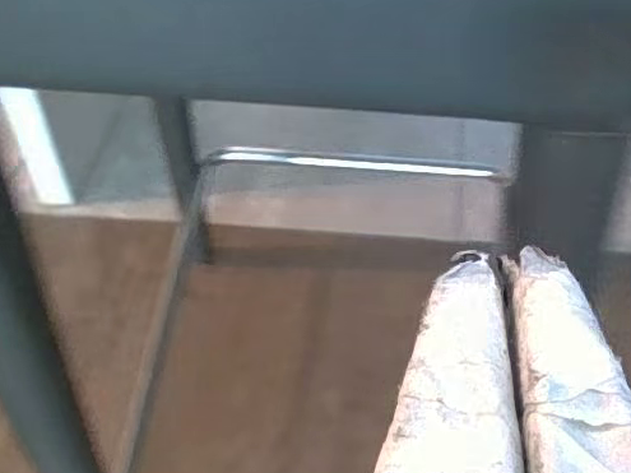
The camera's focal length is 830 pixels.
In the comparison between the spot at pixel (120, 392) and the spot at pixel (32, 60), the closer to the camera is the spot at pixel (32, 60).
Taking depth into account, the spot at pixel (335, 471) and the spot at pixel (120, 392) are 249 mm apart.
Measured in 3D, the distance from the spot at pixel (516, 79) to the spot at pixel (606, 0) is 46 mm.
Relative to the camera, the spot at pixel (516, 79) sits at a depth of 328 mm.
